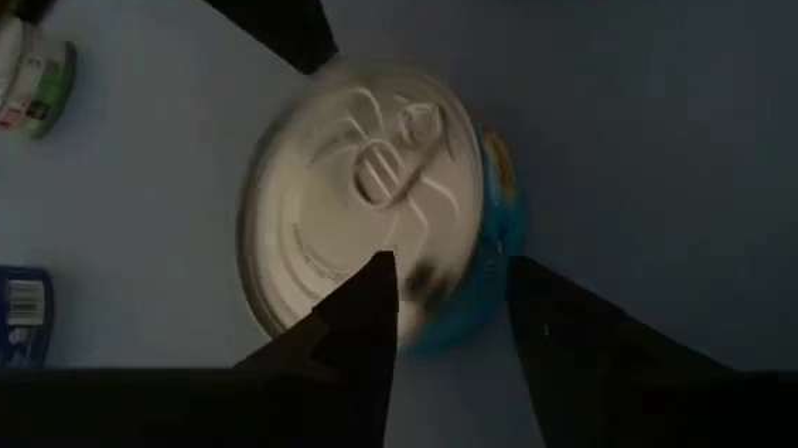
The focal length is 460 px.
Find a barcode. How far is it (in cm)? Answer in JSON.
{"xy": [24, 291], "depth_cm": 26.6}
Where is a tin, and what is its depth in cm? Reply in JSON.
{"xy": [379, 174], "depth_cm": 12.3}
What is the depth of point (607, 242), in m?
0.12
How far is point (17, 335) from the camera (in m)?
0.25
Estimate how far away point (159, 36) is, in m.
0.28
